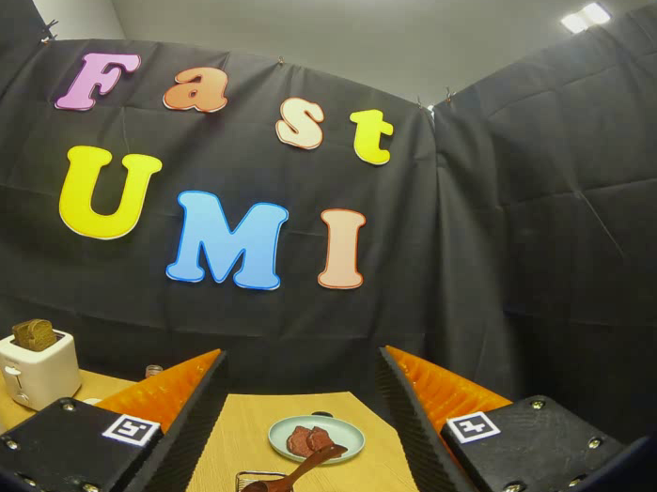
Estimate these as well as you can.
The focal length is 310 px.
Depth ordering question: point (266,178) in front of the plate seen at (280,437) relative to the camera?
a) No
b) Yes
a) No
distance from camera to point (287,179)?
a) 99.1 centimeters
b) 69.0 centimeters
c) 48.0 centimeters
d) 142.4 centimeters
a) 99.1 centimeters
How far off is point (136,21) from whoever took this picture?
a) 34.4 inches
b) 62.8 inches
b) 62.8 inches
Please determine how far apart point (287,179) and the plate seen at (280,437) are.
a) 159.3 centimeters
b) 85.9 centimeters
b) 85.9 centimeters
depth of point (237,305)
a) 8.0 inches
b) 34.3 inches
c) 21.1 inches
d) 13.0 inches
b) 34.3 inches
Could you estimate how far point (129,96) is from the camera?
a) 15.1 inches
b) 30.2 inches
b) 30.2 inches
